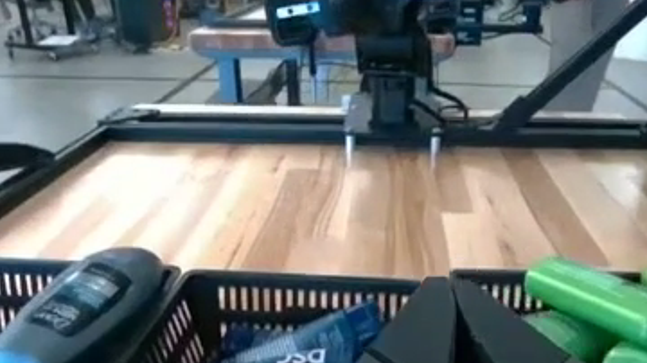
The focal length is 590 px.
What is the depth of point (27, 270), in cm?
36.4
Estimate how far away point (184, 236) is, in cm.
52.3
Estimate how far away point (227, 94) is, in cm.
192.2
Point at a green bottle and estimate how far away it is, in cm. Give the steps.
Position in the image: (597, 299)
Edge pixels: (611, 332), (630, 283)
Apparent size = √((630 - 611)² + (332 - 283)²) = 53 px
Physical size ≈ 2.7 cm
Depth = focal length × physical size / apparent size = 590 × 2.7 / 53 = 30.1 cm
